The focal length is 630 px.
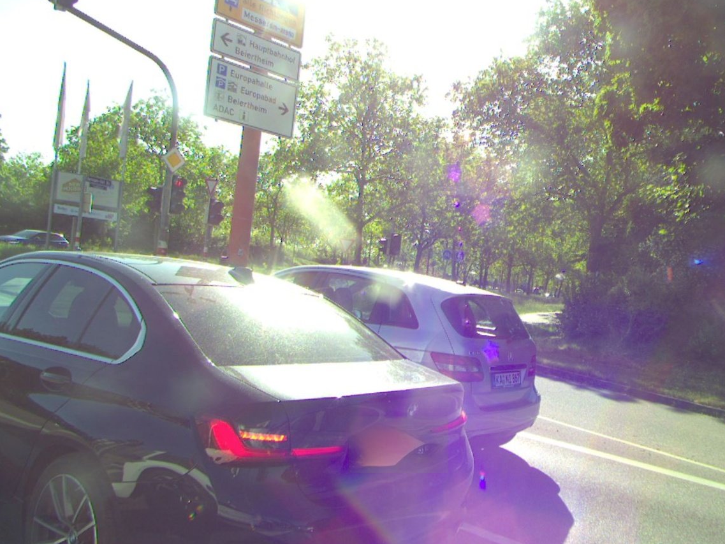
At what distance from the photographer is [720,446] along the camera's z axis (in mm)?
7441

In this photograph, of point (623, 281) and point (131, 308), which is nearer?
point (131, 308)

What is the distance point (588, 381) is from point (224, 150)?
7264 centimetres

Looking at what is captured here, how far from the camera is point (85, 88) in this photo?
39.3 metres

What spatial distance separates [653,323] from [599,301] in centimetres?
258

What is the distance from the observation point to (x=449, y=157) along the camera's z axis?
113ft

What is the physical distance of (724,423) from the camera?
30.5ft

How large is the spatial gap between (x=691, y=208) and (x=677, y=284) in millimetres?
3486

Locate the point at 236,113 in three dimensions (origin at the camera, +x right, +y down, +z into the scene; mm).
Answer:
(-2498, -3106, 13505)

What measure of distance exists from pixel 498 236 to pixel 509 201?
275 cm

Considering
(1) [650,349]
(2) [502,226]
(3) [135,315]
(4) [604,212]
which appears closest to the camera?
(3) [135,315]

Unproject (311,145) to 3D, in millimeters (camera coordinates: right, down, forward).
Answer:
(-2614, -6594, 35247)

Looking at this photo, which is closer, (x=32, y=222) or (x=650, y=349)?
(x=650, y=349)

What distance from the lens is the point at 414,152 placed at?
34.4 meters

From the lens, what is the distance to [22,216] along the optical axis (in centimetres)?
6651

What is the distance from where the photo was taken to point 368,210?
1353 inches

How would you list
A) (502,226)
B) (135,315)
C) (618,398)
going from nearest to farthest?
(135,315) < (618,398) < (502,226)

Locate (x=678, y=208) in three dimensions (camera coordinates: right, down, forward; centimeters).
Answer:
(672, -133, 1260)

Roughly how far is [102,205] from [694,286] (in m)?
32.2

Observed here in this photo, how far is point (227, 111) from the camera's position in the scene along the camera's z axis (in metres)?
13.4

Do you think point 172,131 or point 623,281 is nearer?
point 623,281

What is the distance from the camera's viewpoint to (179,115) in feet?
140

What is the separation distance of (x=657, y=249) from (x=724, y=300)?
3.58 meters
